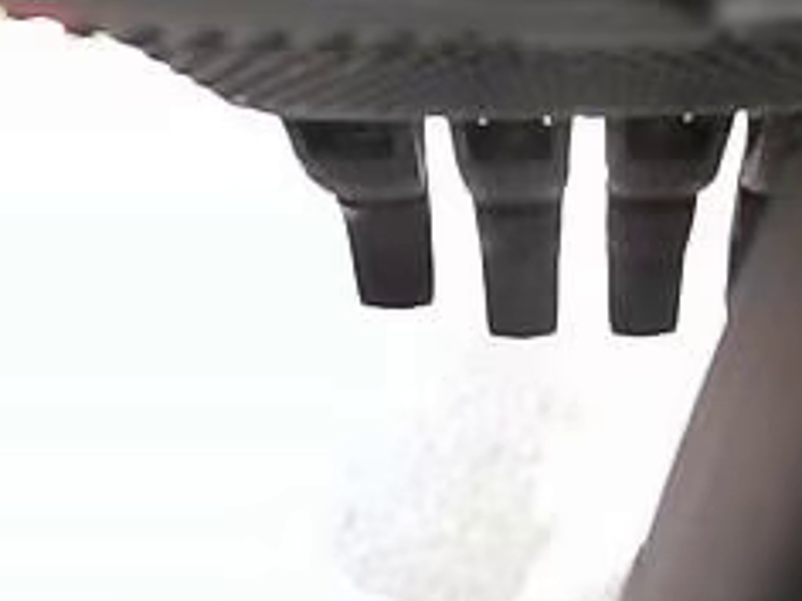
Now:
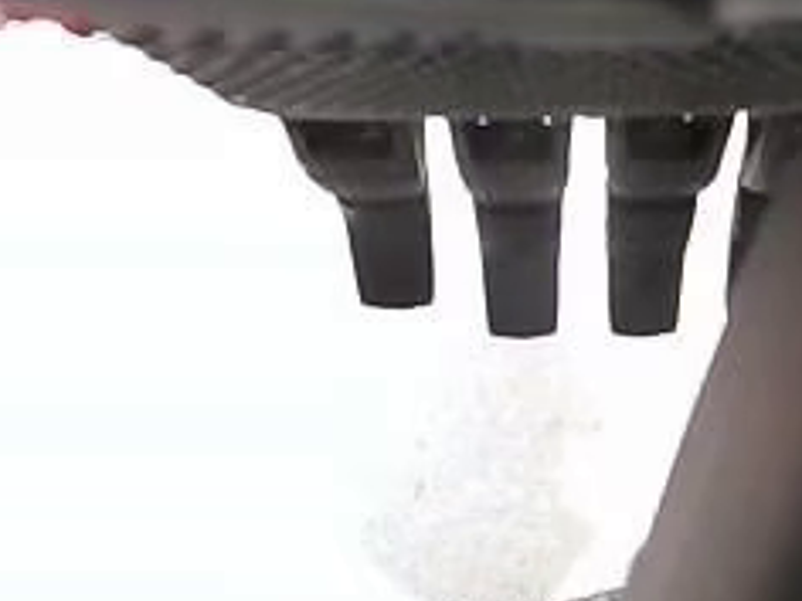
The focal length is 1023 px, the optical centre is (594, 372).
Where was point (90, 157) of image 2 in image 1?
[17, 169]
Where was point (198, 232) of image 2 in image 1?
[128, 249]
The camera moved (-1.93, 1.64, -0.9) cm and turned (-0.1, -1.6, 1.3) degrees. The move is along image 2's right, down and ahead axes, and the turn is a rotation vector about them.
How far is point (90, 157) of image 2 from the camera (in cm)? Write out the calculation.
Same point in image 1: (17, 169)
Lens distortion: small
Corrected for the turn = (17, 169) rotated by (0.1, 1.6, -1.3) degrees = (50, 183)
Parallax in x = 50 - 90 = -40 px
Pixels from centre = 50 - 594 = -544 px
Depth = (focal length * move right - pixels from centre * move ahead) / parallax = (1023 * (-1.93) - (-544) * (-0.9)) / (-40) = (-1974.39 - 489.6) / (-40) = -2463.99 / (-40) = 61.6 cm
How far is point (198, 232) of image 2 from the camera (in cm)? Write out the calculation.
Same point in image 1: (128, 249)
Lens distortion: small
Corrected for the turn = (128, 249) rotated by (0.1, 1.6, -1.3) degrees = (159, 259)
Parallax in x = 159 - 198 = -39 px
Pixels from centre = 159 - 594 = -435 px
Depth = (focal length * move right - pixels from centre * move ahead) / parallax = (1023 * (-1.93) - (-435) * (-0.9)) / (-39) = (-1974.39 - 391.5) / (-39) = -2365.89 / (-39) = 60.7 cm
